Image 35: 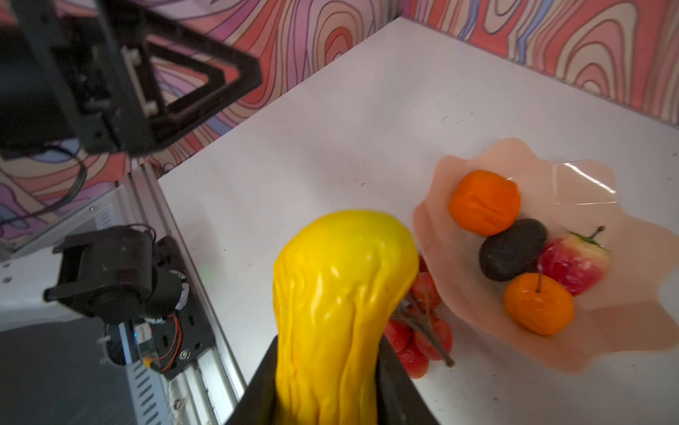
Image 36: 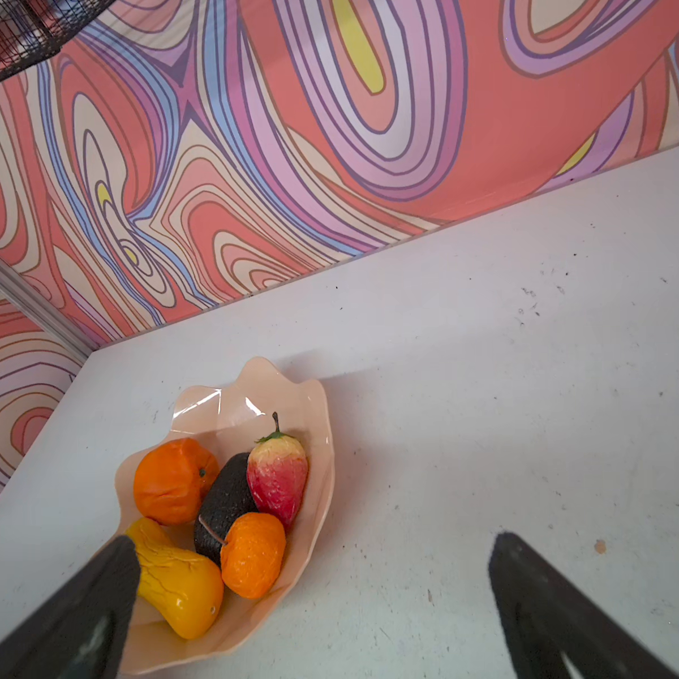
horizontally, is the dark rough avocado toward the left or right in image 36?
left

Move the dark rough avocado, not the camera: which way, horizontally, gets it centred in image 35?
left

